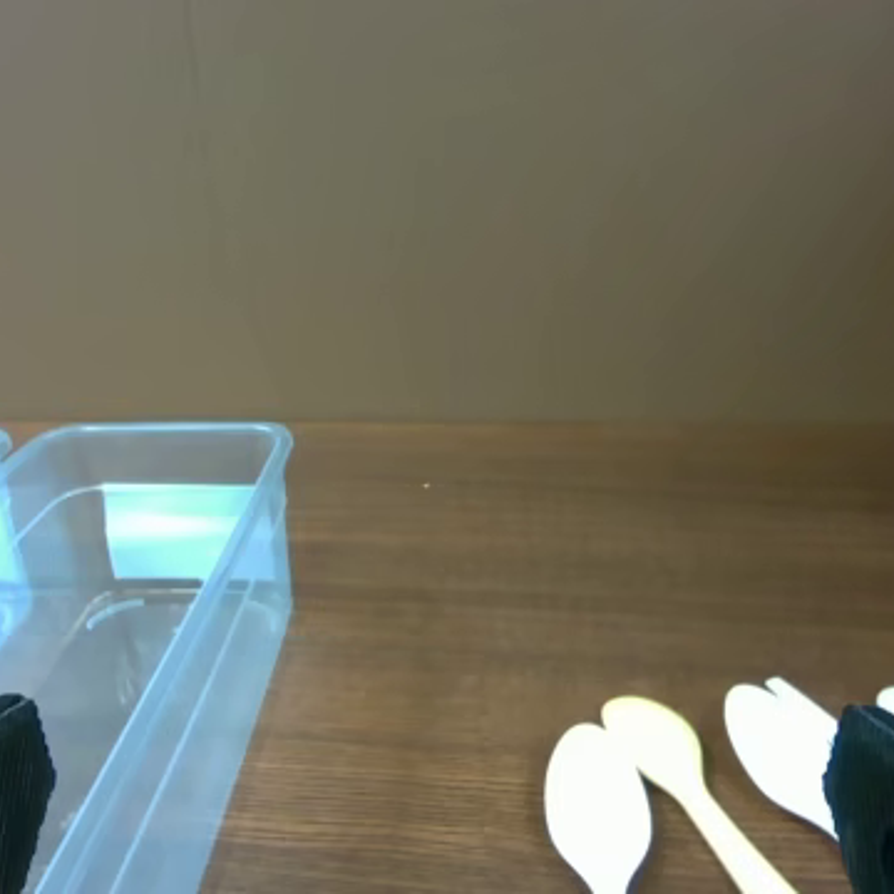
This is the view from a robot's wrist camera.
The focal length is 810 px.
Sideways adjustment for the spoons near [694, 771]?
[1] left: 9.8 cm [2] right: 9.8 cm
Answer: 2
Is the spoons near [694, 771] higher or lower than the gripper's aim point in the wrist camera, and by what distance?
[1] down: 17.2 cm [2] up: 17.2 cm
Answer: 1
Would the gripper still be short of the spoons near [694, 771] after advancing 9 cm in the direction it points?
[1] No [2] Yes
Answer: 2
